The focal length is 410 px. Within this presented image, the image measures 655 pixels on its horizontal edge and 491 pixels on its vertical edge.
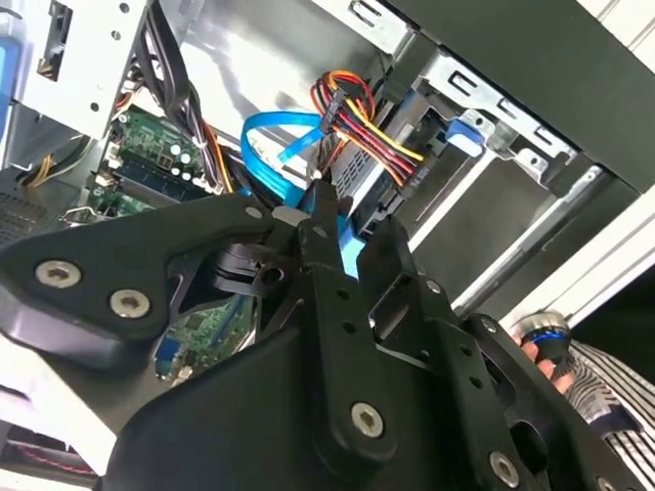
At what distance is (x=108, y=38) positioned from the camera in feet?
0.486

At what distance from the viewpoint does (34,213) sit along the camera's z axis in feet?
0.999

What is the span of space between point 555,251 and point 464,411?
15.3 cm

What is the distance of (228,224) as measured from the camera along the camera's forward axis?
106 mm

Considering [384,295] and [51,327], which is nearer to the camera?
[51,327]

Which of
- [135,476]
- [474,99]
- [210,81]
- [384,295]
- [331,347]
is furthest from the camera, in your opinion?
[210,81]

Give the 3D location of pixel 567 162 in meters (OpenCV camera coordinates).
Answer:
(0.109, -0.036, 0.181)

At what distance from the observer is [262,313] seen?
0.111m

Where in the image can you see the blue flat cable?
(252,158)

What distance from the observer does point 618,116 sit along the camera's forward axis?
16.3 centimetres

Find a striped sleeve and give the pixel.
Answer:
(603, 385)

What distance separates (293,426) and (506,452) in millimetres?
39

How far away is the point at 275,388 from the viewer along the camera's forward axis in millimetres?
72

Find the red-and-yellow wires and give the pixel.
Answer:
(363,119)

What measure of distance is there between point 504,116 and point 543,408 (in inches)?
4.61

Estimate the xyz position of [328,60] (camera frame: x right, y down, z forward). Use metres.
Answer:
(0.001, -0.138, 0.308)

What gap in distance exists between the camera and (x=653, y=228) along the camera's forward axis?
0.410 m

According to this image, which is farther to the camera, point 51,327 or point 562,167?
point 562,167

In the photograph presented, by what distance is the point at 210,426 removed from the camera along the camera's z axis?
2.41 inches

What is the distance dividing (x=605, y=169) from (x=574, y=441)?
0.139 meters
